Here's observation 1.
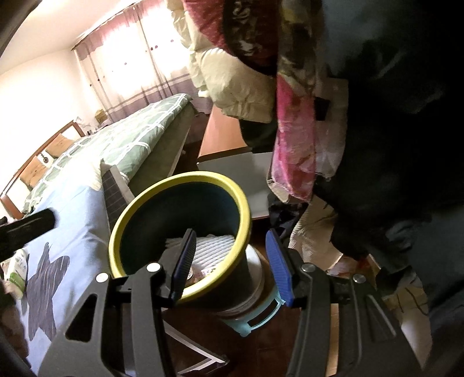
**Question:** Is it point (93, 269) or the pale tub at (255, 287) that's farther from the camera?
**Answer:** The pale tub at (255, 287).

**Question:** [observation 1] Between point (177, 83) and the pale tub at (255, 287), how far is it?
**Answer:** 297.1 cm.

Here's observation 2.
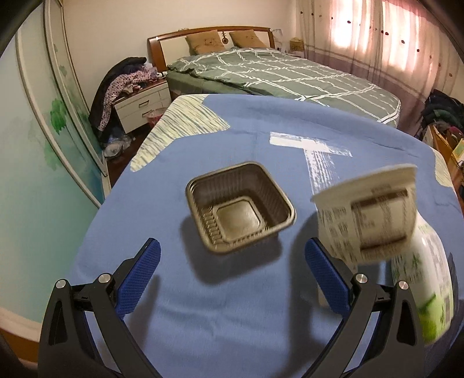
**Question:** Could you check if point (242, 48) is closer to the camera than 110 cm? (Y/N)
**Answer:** N.

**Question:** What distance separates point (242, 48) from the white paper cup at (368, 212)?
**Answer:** 244.1 cm.

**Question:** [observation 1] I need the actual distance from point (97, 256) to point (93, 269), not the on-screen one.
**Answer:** 3.1 cm.

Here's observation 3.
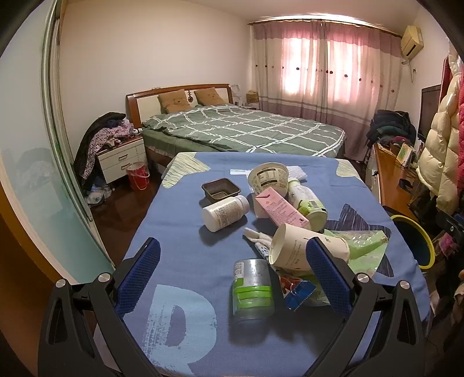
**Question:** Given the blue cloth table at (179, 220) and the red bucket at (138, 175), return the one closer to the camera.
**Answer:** The blue cloth table.

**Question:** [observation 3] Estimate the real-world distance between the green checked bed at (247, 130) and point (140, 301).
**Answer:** 163.2 cm.

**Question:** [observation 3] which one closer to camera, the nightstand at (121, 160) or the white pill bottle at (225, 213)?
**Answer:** The white pill bottle.

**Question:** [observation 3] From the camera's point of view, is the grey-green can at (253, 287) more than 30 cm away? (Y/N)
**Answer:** N.

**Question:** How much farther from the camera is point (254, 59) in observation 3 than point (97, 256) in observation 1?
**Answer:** 277.6 cm.

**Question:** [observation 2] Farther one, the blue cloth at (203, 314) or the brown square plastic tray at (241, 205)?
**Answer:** The brown square plastic tray.

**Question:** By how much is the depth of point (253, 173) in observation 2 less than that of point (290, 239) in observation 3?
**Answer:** 2.8 cm.

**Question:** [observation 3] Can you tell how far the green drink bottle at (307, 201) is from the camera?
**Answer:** 30.8 cm.

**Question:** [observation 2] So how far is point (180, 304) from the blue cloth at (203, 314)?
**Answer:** 1.8 cm.

